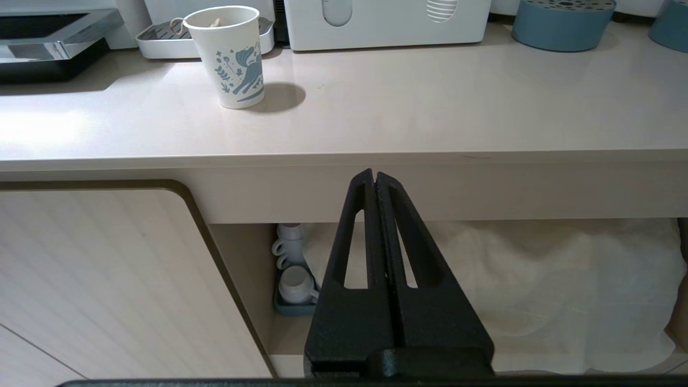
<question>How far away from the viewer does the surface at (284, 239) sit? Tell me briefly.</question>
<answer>The surface at (284, 239) lies at roughly 28.0 inches from the camera.</answer>
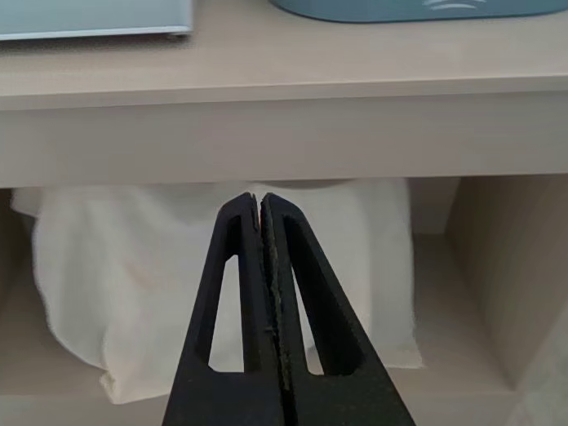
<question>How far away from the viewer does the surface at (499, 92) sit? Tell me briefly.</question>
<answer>The surface at (499, 92) lies at roughly 18.7 inches from the camera.</answer>
